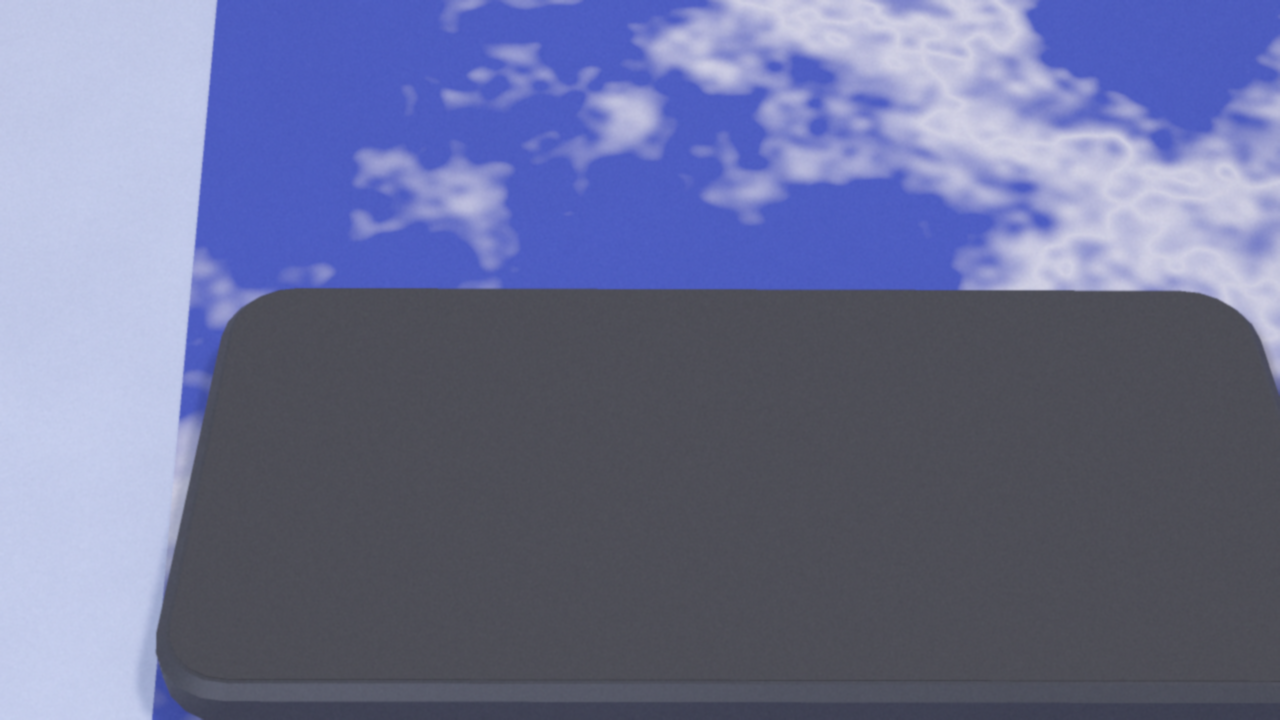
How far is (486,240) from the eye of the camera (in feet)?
0.942

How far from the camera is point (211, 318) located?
275 mm

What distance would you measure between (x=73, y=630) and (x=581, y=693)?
0.067 meters

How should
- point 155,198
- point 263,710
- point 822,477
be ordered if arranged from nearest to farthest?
point 263,710 < point 822,477 < point 155,198

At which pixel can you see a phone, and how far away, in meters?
[731,508], 0.239 meters

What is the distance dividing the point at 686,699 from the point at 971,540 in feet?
0.142

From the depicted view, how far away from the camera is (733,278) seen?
282 mm

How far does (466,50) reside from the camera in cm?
32.1

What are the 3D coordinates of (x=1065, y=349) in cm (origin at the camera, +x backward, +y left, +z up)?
(-26.0, -5.9, 0.1)

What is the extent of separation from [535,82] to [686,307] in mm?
68

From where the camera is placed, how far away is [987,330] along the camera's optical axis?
26.2 cm

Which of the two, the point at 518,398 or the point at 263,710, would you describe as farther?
the point at 518,398

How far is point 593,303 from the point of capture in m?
0.266

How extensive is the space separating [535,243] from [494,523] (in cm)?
6.3

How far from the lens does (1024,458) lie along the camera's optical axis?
0.806ft

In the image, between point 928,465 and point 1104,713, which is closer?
point 1104,713

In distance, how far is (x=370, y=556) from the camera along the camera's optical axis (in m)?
0.233

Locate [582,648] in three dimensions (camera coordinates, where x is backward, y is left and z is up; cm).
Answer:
(-22.4, 0.7, -3.5)
